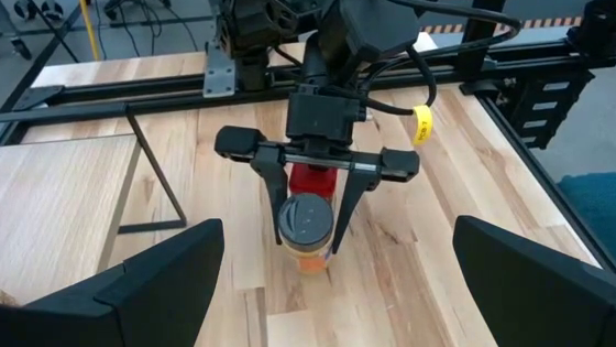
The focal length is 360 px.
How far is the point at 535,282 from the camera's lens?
0.241 feet

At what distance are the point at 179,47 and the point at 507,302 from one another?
7.781ft

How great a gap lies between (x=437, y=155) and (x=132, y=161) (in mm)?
385

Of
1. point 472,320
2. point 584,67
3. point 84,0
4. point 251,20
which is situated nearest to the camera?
point 472,320

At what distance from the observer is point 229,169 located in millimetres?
492

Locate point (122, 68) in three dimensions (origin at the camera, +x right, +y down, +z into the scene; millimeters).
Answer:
(-348, -197, 668)

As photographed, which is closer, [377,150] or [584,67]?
[377,150]

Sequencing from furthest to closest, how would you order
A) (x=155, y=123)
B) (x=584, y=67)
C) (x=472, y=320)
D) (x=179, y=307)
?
1. (x=584, y=67)
2. (x=155, y=123)
3. (x=472, y=320)
4. (x=179, y=307)

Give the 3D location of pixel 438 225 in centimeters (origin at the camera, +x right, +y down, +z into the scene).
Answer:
(15.5, 6.1, 42.2)

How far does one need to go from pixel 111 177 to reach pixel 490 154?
1.530 feet

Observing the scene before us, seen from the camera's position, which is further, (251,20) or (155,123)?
(155,123)

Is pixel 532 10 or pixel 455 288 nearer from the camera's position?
pixel 455 288

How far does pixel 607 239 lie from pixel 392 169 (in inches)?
14.16

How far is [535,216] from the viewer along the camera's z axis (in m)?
0.43

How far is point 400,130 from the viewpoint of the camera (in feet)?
1.76

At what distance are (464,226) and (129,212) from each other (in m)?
0.44

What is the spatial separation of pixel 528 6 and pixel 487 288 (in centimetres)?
287.9

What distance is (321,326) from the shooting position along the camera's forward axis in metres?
0.35

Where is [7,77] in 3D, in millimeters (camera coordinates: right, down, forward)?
(-1663, -529, 1960)

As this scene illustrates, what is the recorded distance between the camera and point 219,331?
348 mm

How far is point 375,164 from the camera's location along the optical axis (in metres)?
0.31

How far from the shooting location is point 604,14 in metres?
0.59

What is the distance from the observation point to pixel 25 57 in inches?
81.83
